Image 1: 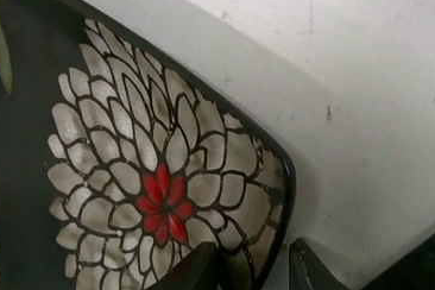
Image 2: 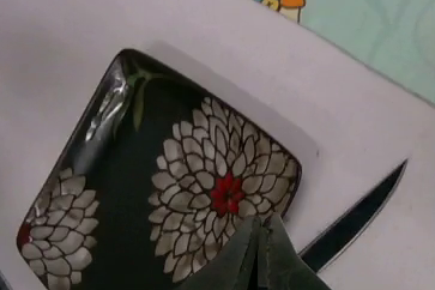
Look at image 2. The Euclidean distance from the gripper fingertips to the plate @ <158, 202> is 0.211 m.
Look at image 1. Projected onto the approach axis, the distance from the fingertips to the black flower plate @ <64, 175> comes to 0.049 m.
